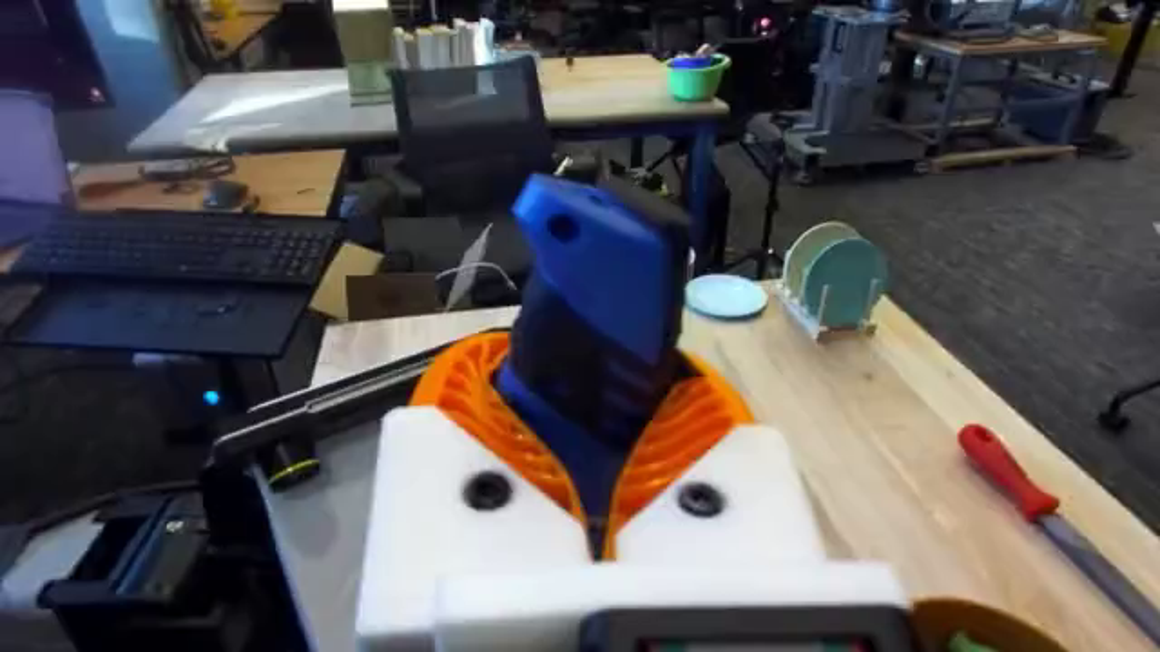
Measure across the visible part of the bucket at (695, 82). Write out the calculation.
Actual size ≈ 15.7 cm
Edge pixels: (669, 81), (720, 76)
Apparent size = √((720 − 669)² + (81 − 76)²) = 51 px
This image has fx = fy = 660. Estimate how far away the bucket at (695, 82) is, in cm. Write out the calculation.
Depth = focal length × actual size / apparent size = 660 × 15.7 / 51 = 203.2 cm
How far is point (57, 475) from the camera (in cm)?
188.8
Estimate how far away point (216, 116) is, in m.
2.19
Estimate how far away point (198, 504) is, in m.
0.36
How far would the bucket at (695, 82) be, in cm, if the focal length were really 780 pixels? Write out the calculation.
Depth = focal length × actual size / apparent size = 780 × 15.7 / 51 = 240.1 cm
